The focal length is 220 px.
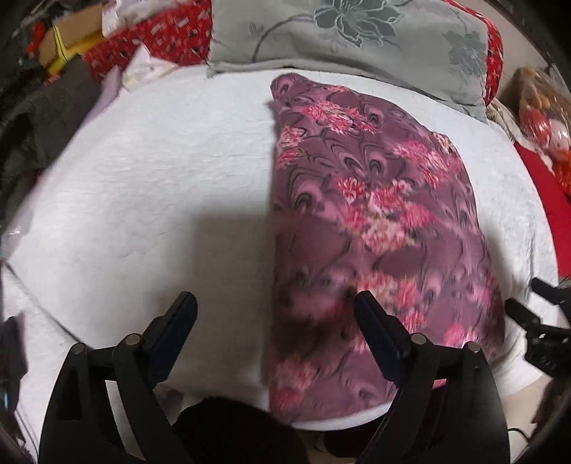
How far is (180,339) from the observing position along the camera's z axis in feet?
0.28

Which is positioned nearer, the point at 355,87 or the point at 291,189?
the point at 291,189

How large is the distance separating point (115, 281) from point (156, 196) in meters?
0.11

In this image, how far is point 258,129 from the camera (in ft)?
0.89

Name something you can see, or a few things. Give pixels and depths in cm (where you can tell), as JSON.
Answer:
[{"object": "grey flowered pillow", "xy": [357, 39]}, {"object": "white bedspread", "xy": [161, 186], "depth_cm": 23.5}]

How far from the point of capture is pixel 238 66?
34.4cm

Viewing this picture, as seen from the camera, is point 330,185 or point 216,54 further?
point 216,54

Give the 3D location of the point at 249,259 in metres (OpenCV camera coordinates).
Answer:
(-0.026, 0.021, 0.199)

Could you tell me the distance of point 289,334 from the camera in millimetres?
140

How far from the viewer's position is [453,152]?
213 mm

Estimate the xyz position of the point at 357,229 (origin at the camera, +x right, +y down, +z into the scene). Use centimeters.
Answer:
(6.1, -0.5, 16.1)

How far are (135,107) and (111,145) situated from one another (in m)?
0.13

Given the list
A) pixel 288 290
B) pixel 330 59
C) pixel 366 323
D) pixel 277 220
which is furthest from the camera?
pixel 330 59

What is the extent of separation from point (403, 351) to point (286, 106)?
25.3 centimetres

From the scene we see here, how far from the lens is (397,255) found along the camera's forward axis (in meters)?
0.15

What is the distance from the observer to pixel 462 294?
0.14 metres

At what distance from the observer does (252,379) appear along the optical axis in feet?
0.55

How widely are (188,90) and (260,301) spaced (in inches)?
16.50
